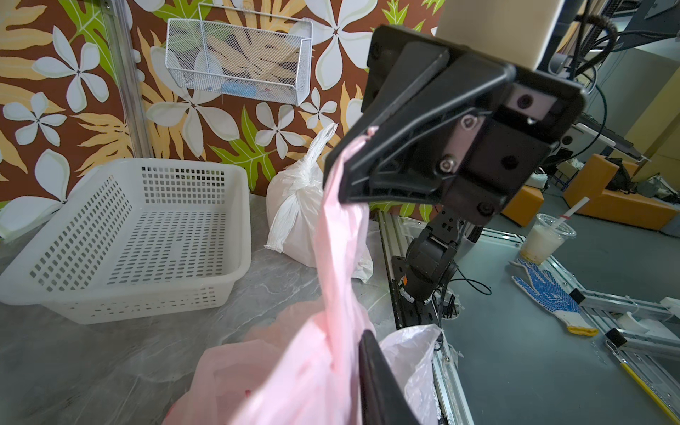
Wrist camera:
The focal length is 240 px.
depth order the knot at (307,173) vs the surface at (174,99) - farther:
the surface at (174,99)
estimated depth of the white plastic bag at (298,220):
47.3 centimetres
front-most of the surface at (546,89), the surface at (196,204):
the surface at (546,89)
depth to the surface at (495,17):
11.0 centimetres
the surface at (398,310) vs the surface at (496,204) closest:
the surface at (496,204)
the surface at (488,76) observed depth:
9.2 centimetres
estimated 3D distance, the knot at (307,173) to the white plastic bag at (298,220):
10.7 centimetres
